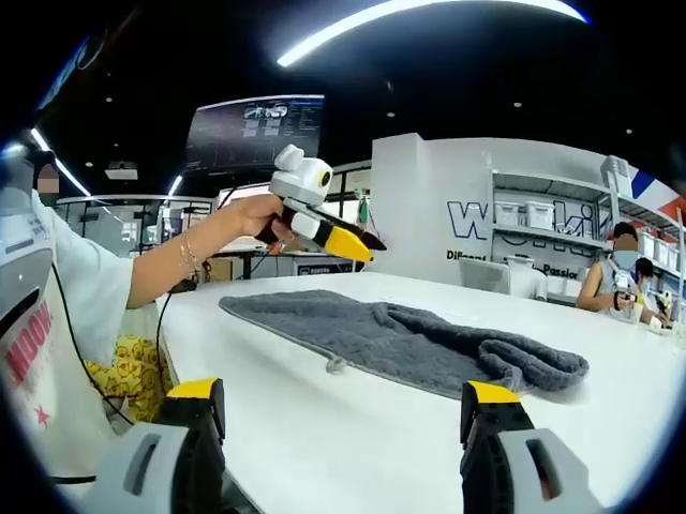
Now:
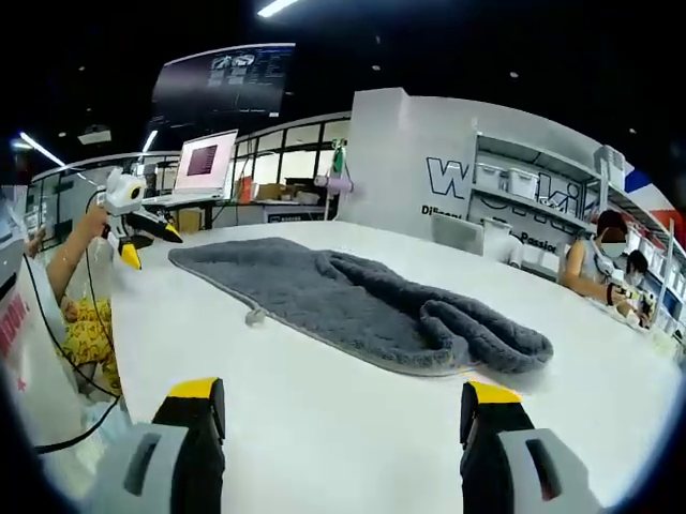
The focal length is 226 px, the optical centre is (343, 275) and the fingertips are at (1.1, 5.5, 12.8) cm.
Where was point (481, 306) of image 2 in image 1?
[527, 339]
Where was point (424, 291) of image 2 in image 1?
[479, 333]
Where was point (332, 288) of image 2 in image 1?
[395, 337]
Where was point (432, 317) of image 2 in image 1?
[490, 354]
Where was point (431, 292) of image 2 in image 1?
[485, 334]
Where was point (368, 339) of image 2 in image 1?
[443, 378]
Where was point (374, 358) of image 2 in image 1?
[452, 392]
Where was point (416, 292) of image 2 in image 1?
[472, 335]
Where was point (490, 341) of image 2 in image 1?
[539, 367]
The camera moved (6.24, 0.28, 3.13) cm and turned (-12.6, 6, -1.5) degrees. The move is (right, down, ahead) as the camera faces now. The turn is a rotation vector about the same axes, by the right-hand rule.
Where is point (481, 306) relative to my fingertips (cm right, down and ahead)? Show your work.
In image 1: (527, 339)
Lens distortion: too large to triangulate
Estimated depth ≈ 23.8 cm
Right of the camera ≈ 16.9 cm
Down from the camera ≈ 3.8 cm
From the fingertips = (right, down, depth) - fingertips = (16.9, 3.8, 23.8) - (1.1, 5.5, 12.8) = (15.8, -1.7, 11.0) cm
Between the fingers? no
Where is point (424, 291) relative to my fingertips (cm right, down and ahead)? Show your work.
In image 1: (479, 333)
Lens distortion: too large to triangulate
Estimated depth ≈ 27.5 cm
Right of the camera ≈ 10.4 cm
Down from the camera ≈ 2.1 cm
From the fingertips = (right, down, depth) - fingertips = (10.4, 2.1, 27.5) - (1.1, 5.5, 12.8) = (9.3, -3.4, 14.7) cm
Between the fingers? no
